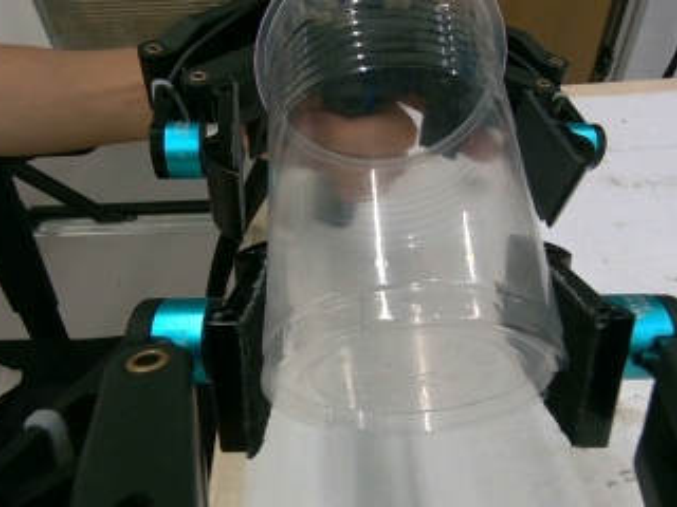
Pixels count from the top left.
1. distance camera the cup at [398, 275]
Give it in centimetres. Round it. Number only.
7
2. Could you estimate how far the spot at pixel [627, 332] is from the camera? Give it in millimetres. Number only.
75
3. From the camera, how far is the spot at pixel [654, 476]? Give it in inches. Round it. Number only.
3
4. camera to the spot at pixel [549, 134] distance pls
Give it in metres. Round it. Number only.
0.14
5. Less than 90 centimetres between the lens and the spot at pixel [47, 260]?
No.
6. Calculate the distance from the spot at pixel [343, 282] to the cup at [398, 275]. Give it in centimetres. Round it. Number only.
1
